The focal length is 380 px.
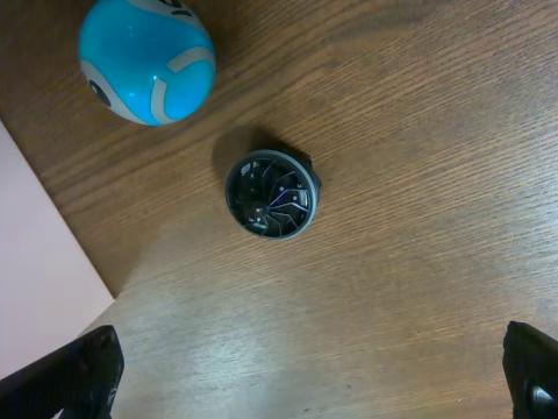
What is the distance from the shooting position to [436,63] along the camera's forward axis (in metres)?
0.175

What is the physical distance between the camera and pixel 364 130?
19.9 centimetres

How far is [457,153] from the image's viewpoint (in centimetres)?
19.0

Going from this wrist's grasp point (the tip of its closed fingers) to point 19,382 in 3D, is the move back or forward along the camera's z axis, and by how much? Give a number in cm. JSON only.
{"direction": "back", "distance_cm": 2.2}

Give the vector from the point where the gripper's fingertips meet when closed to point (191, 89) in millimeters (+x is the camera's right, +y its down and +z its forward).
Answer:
(-45, -89, 79)

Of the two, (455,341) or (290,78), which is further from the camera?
(455,341)

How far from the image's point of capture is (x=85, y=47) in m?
0.165

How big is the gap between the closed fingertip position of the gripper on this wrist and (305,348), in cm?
19.5

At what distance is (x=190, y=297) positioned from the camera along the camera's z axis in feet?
0.944

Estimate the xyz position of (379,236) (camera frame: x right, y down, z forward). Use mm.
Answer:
(60, 16, 222)

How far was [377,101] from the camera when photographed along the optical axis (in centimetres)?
19.1

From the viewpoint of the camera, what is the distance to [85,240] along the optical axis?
0.292m

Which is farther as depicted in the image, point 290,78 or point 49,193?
point 49,193

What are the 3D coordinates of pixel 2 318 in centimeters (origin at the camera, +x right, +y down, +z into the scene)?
(-16.3, 6.4, 23.2)

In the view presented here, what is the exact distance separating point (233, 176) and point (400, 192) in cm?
9.3

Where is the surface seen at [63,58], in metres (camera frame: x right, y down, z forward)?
(-0.129, -0.090, 0.233)

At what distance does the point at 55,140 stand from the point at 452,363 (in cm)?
30.6

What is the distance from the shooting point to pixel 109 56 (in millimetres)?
160

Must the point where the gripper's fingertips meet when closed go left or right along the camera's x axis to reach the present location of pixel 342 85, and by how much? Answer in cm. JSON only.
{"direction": "right", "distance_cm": 2.7}

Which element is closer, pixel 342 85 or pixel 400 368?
pixel 342 85

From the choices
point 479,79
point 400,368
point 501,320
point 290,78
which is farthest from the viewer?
point 400,368

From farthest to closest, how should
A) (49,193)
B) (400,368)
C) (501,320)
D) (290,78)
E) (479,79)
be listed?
(49,193) > (400,368) > (501,320) > (290,78) > (479,79)

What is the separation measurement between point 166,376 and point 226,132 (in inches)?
9.20

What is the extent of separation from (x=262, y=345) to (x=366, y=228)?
0.425ft

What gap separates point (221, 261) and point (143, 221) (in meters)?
0.061

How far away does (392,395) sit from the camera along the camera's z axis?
0.894 ft

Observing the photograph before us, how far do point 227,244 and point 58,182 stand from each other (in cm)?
13.0
